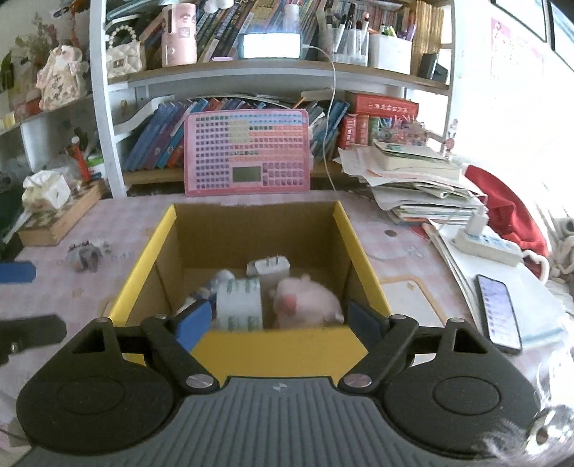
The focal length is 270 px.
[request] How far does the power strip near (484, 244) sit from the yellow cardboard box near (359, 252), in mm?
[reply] A string stretched from the yellow cardboard box near (359, 252) to the power strip near (484, 244) would measure 354 mm.
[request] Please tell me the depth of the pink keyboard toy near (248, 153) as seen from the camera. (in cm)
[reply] The pink keyboard toy near (248, 153) lies at roughly 63.3 cm from the camera.
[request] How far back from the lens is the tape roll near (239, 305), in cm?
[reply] In this image, the depth of the tape roll near (239, 305) is roughly 25.6 cm.
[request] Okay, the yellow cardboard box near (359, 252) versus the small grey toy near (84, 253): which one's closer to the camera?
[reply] The nearer to the camera, of the yellow cardboard box near (359, 252) and the small grey toy near (84, 253), is the yellow cardboard box.
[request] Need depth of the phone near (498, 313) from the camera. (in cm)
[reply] The estimated depth of the phone near (498, 313) from the camera is 29.7 cm.
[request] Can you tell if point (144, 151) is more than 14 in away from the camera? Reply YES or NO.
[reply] YES
